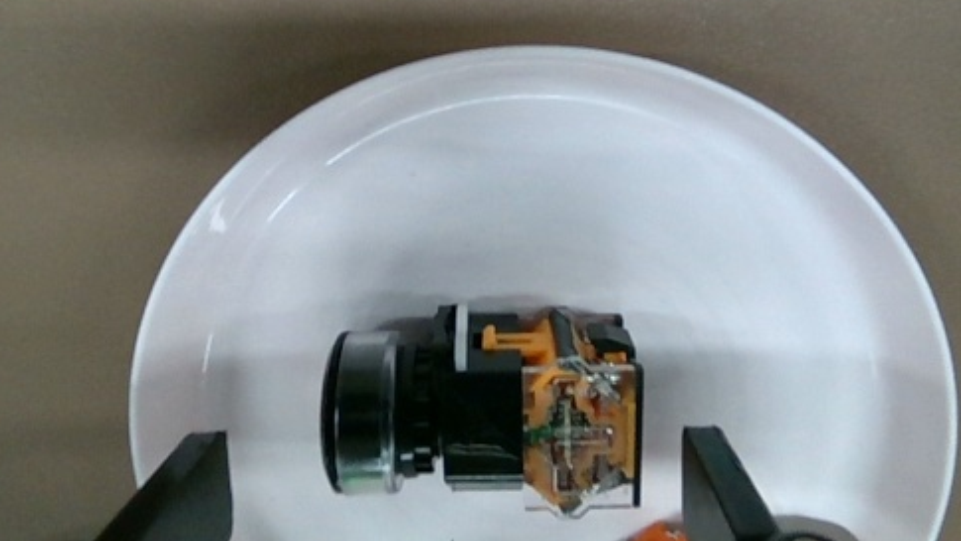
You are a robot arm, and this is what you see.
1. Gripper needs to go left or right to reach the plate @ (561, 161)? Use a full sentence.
To center on the plate @ (561, 161), the arm must translate right.
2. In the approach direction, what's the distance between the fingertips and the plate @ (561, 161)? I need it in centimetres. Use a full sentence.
The forward offset of the plate @ (561, 161) from the gripper's fingertips along the gripper's pointing direction is 1.3 centimetres.
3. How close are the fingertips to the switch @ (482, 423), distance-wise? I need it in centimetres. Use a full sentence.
The gap between the jaw tips and the switch @ (482, 423) is about 1.1 centimetres.
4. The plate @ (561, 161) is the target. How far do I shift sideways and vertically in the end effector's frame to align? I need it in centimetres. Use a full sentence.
The sideways and vertical offset from the gripper's axis to the plate @ (561, 161) is 2.3 centimetres right and 5.9 centimetres up.
